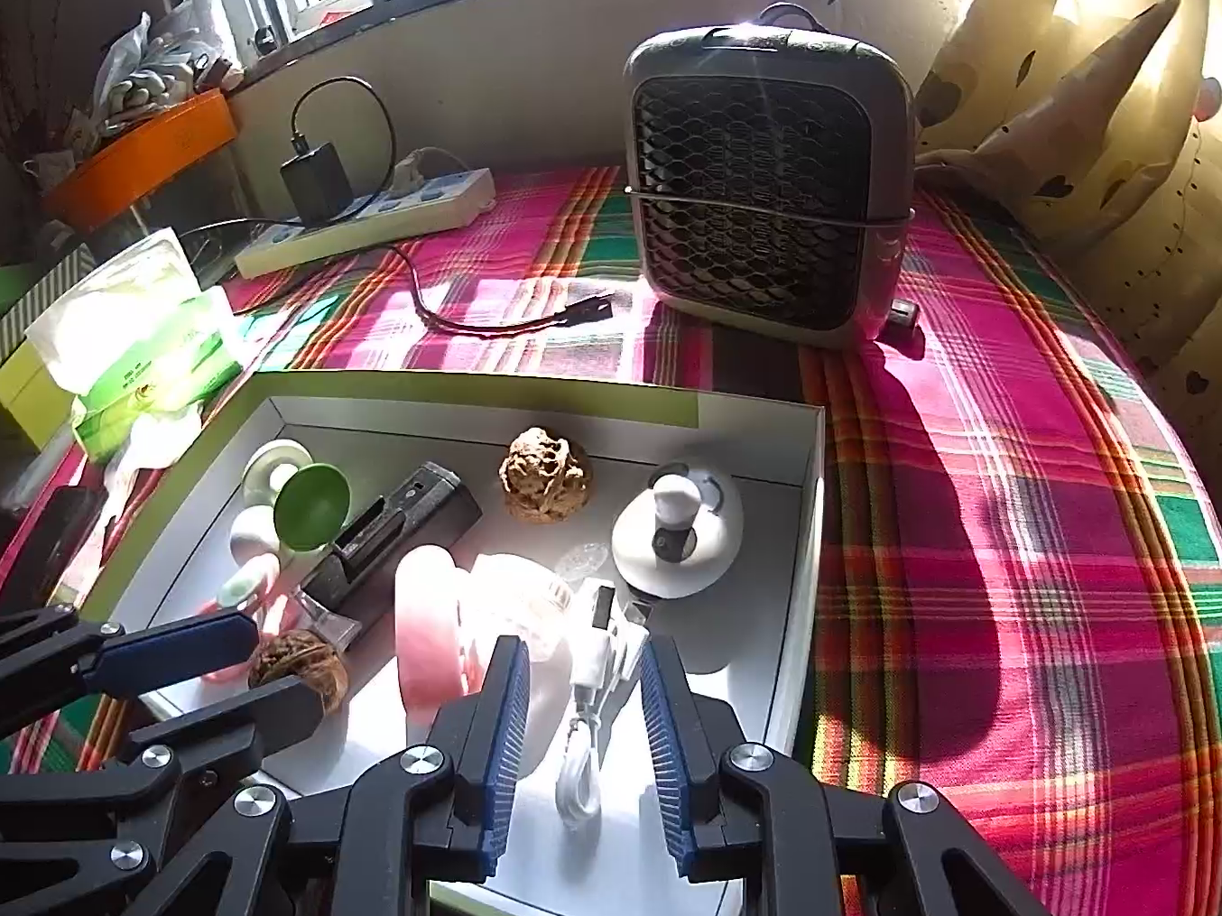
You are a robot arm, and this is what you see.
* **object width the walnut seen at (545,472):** 1.1 inches
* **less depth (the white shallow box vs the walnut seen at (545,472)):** The white shallow box
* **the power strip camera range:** 14.1 inches
